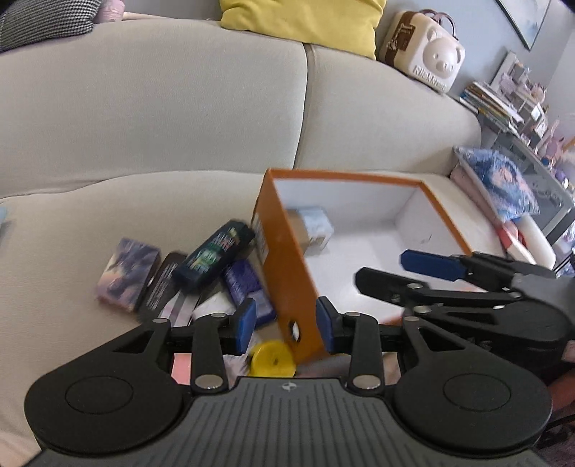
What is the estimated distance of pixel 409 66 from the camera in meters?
0.516

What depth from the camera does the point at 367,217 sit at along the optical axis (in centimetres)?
42.5

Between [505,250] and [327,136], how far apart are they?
0.604 metres

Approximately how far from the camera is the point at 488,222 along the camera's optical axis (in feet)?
2.163

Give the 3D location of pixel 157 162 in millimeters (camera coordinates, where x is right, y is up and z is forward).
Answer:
(-230, 139, 419)

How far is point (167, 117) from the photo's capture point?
38.3cm

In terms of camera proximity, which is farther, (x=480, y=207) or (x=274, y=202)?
(x=480, y=207)

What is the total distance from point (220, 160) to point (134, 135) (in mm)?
168

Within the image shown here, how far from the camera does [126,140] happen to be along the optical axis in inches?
14.61

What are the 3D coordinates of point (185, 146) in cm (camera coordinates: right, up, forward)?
(-18.1, 16.7, 42.7)

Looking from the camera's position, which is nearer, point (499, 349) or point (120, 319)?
point (499, 349)

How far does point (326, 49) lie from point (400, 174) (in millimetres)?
375

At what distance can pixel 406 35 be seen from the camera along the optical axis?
0.481 meters

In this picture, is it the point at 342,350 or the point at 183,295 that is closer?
the point at 342,350

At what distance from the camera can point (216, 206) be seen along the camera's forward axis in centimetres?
39.3

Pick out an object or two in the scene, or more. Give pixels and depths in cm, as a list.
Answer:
- blue patterned bag (503, 183): 61.9 cm
- blue pack (244, 287): 30.6 cm
- picture-printed pack (128, 273): 25.8 cm
- yellow round lid (273, 363): 25.6 cm
- dark shampoo bottle (212, 260): 28.1 cm
- black flat pack (164, 284): 27.2 cm

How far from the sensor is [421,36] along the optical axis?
1.486 ft

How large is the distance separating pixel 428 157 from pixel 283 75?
0.472m
